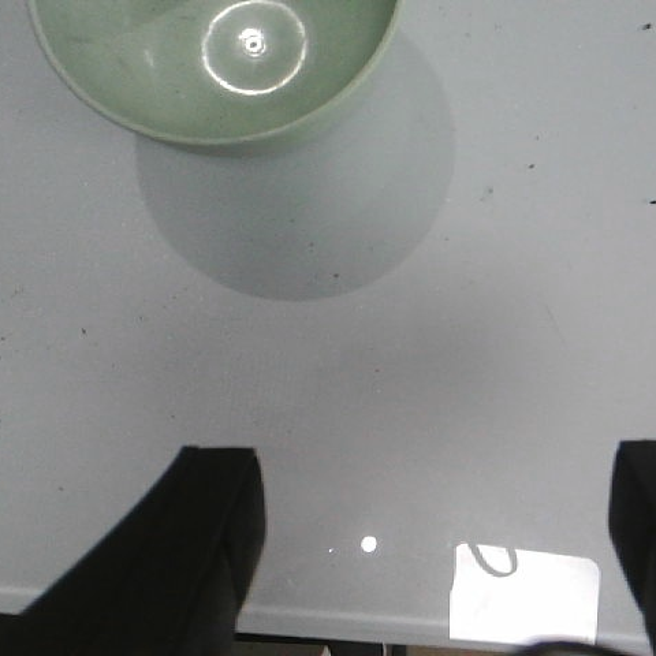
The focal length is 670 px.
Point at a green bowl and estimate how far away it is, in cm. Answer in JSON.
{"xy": [215, 67], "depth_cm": 30.0}
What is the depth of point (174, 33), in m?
0.302
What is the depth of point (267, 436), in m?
0.276
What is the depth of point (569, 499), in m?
0.276
